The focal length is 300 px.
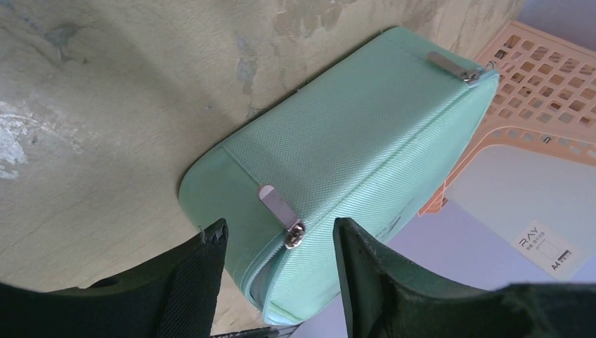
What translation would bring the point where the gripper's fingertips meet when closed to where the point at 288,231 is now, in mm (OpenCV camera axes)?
(0, 7, 15)

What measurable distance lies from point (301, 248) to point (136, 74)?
0.406ft

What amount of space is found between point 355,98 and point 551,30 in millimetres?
475

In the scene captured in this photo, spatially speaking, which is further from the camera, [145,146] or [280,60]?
[280,60]

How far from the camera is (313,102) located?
0.690 ft

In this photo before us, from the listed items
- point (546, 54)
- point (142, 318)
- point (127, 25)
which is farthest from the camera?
point (546, 54)

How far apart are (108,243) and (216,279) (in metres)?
0.120

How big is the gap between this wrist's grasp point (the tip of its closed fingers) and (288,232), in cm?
1.7

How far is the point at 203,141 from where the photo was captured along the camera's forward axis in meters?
0.196

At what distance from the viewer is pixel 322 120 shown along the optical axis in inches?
7.92

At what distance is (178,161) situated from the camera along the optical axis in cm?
19.3

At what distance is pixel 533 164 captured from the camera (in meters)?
0.521

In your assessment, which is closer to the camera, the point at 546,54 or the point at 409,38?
the point at 409,38

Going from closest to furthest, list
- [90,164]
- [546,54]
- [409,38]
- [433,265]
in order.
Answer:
[90,164] → [409,38] → [546,54] → [433,265]

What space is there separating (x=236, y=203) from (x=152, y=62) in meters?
0.086

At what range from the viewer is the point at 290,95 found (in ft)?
0.743

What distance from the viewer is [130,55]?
134 mm

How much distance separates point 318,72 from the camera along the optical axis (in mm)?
231

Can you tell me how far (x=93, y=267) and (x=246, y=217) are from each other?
117 mm

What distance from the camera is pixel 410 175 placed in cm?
23.0

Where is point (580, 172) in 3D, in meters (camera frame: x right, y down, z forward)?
(0.463, 0.002, 0.496)

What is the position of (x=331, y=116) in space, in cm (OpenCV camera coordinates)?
(1.9, -3.7, 20.3)

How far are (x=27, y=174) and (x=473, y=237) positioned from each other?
3.287 ft

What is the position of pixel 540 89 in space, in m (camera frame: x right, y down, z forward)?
(0.339, -0.117, 0.425)

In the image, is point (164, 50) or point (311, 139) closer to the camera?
point (164, 50)

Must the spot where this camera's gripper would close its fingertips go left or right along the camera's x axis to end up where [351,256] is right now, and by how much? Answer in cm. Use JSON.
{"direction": "right", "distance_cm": 2.7}

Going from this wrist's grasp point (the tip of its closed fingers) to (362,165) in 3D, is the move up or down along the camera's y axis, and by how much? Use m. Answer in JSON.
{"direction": "up", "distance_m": 0.029}
